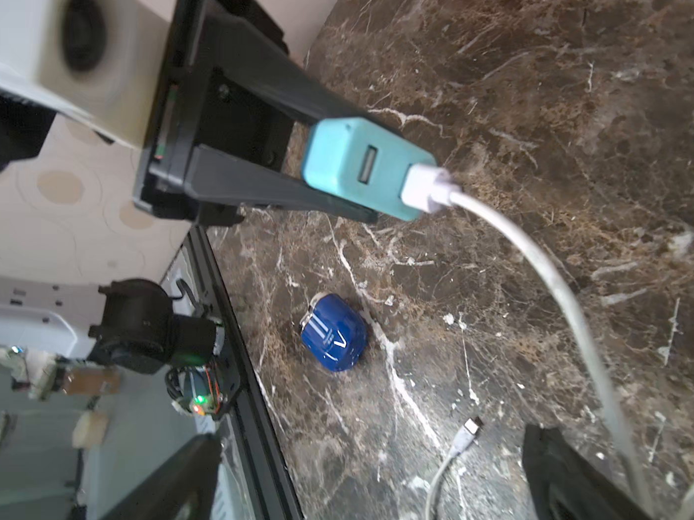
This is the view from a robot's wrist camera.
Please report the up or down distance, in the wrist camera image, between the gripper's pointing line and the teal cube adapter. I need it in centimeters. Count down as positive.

-6.6

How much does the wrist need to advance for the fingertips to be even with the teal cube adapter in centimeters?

5.2

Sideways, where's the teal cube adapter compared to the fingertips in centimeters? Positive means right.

-0.6

